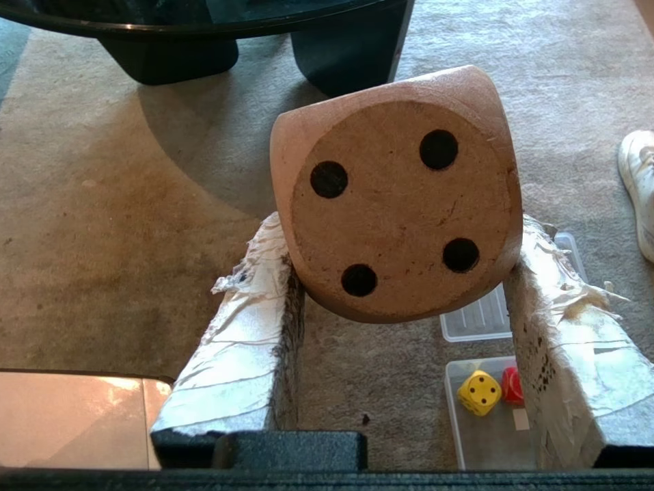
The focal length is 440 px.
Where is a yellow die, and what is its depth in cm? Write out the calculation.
Position in the image: (480, 392)
Endpoints: (467, 409), (492, 377)
Span in the image = sqrt((492 - 467)^2 + (409 - 377)^2) = 41 px
Real span: about 6.3 cm
Depth = focal length * real span / span in the image = 440 * 6.3 / 41 = 67.6 cm
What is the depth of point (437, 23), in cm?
109.7
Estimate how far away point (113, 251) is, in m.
0.822
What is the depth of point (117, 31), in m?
0.445
